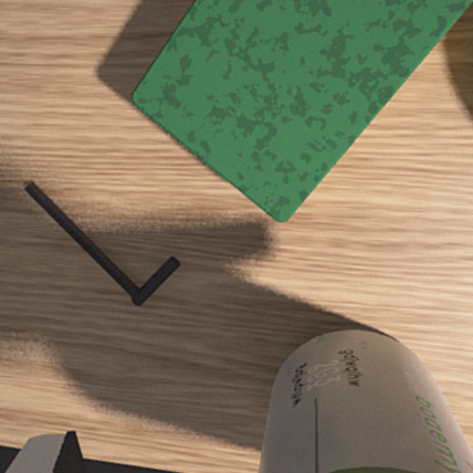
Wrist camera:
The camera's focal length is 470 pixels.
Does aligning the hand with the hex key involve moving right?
No
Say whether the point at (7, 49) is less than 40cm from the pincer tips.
Yes
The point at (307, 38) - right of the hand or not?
Yes
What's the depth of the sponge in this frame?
That's 13.9cm.
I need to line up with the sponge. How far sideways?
About 0.9cm right, I think.
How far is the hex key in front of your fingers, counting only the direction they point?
The hex key is 10.3cm ahead.
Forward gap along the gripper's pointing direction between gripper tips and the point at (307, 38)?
8.5cm.
